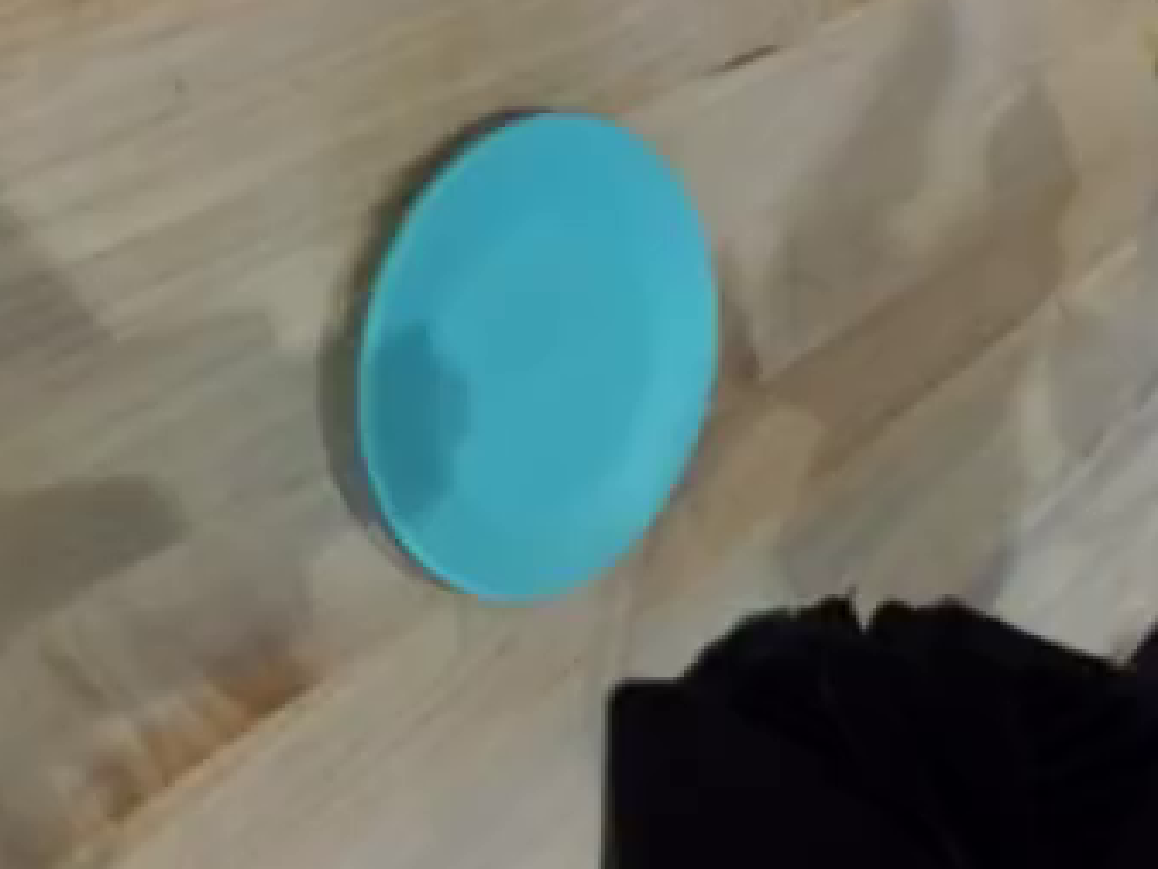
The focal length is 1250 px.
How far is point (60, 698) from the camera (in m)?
0.239
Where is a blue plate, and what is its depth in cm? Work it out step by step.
Pixel: (537, 348)
Edge pixels: (537, 118), (537, 599)
Span in pixels = 599 - 118 = 481 px
Real span ≈ 11.4 cm
Depth = focal length · real span / span in pixels = 1250 · 11.4 / 481 = 29.6 cm
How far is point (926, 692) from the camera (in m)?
0.169
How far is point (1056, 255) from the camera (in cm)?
48.2
